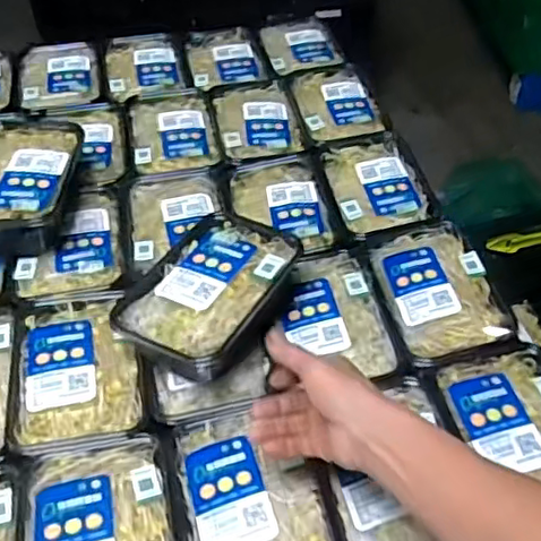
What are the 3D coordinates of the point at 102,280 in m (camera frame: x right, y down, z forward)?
(-0.180, 0.010, 0.774)

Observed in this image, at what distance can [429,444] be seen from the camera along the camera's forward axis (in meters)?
0.440

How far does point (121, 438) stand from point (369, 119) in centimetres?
52.5

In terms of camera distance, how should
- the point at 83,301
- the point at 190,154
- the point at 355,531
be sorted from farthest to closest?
the point at 190,154
the point at 83,301
the point at 355,531

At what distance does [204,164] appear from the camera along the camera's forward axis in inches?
35.68

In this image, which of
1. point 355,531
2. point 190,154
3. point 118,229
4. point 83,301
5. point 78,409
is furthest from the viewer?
point 190,154

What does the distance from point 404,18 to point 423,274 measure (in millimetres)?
1740

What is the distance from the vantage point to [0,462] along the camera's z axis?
2.080 ft

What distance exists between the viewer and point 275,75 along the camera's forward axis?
1019mm

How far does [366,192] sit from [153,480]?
0.404 metres

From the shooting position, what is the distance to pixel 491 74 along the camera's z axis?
221.3 centimetres

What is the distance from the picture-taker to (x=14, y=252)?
78.8 cm

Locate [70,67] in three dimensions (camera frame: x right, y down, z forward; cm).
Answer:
(-29.6, -30.3, 105.3)

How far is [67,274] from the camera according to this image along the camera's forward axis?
77.6cm

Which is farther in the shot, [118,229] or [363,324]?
[118,229]

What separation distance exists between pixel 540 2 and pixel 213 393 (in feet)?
5.718

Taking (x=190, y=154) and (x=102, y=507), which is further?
(x=190, y=154)

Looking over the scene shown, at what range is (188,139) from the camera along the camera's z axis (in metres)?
0.928

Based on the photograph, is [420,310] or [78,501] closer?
[78,501]

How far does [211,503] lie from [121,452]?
98 mm

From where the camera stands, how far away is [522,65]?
82.41 inches

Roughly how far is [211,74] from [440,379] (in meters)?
0.608

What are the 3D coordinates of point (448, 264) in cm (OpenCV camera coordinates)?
(19.2, -0.7, 73.3)
